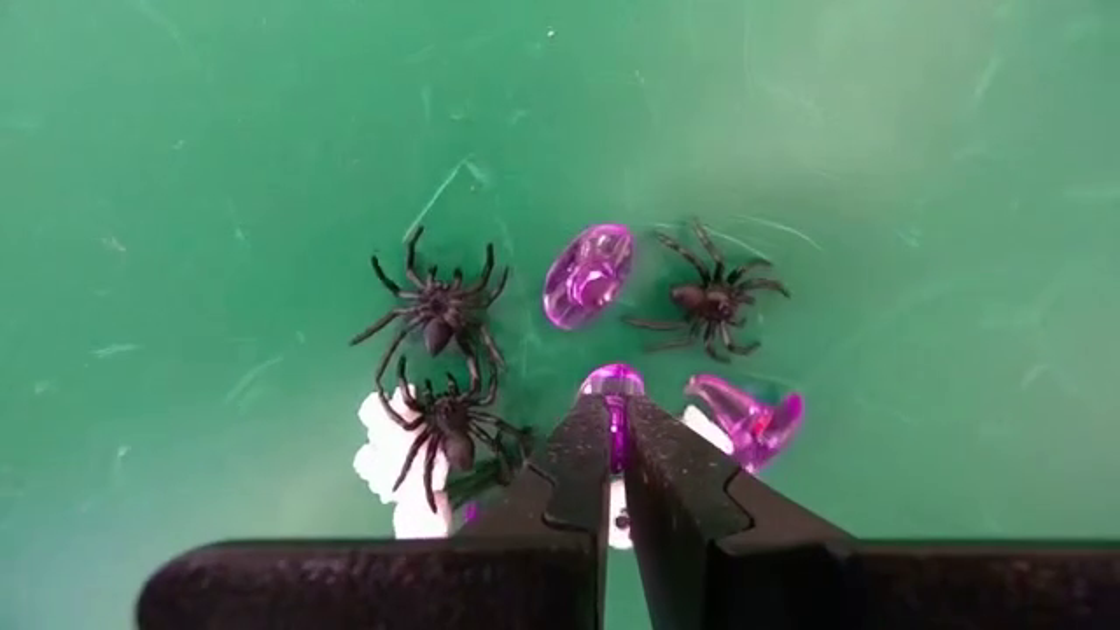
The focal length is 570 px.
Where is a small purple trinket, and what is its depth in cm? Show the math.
Location: (588, 272)
Edges: (546, 316), (628, 233)
Span in the image = √((628 - 546)² + (316 - 233)²) = 117 px
Real span ≈ 2.5 cm
Distance = focal length × real span / span in the image = 570 × 2.5 / 117 = 12.2 cm
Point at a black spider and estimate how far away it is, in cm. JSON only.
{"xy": [713, 298], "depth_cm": 12.2}
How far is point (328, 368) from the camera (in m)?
0.121
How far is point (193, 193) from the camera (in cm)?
10.9
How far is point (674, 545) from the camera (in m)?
0.070
